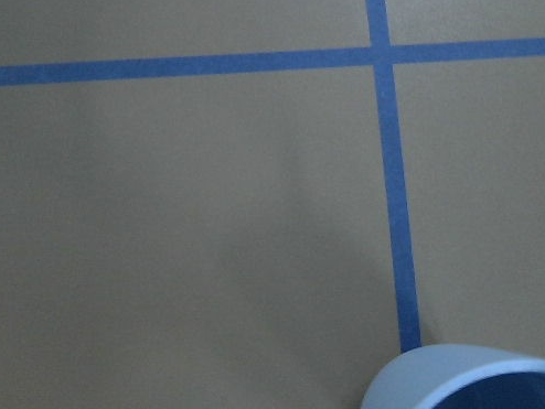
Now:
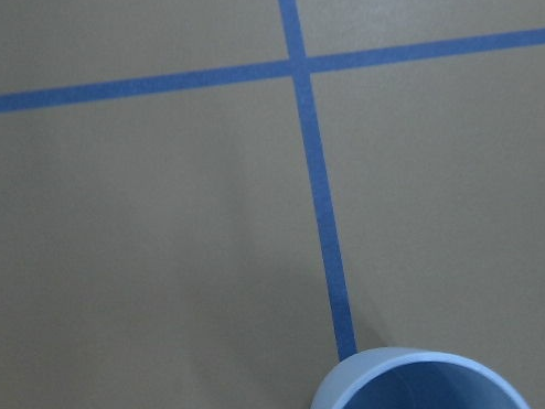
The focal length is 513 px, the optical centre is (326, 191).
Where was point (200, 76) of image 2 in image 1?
[271, 59]
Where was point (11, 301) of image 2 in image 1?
[48, 291]
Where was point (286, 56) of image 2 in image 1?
[367, 44]
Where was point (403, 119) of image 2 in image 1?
[494, 123]
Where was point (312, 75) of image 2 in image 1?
[395, 66]
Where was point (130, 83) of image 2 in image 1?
[195, 60]
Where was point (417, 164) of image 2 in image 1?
[507, 176]
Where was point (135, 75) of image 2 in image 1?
[201, 52]
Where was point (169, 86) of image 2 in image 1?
[237, 67]
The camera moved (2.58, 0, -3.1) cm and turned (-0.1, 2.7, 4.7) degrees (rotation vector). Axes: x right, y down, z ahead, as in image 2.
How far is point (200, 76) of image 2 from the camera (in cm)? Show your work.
Match in image 1: (271, 59)
Lens distortion: small
With the camera's turn undone = (271, 59) rotated by (0.1, -2.7, -4.7) degrees = (236, 63)
Parallax in x = 236 − 200 = 36 px
Pixels from centre = 236 − 326 = -90 px
Depth = (focal length × move right − pixels from centre × move ahead) ÷ parallax = (513 × 2.58 − (-90) × (-3.1)) ÷ 36 = (1323.54 − 279) ÷ 36 = 1044.54 ÷ 36 = 29.0 cm
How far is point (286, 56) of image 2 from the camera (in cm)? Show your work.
Match in image 1: (367, 44)
Lens distortion: small
With the camera's turn undone = (367, 44) rotated by (0.1, -2.7, -4.7) degrees = (331, 41)
Parallax in x = 331 − 286 = 45 px
Pixels from centre = 331 − 326 = 5 px
Depth = (focal length × move right − pixels from centre × move ahead) ÷ parallax = (513 × 2.58 − 5 × (-3.1)) ÷ 45 = (1323.54 − (-15.5)) ÷ 45 = 1339.04 ÷ 45 = 29.8 cm
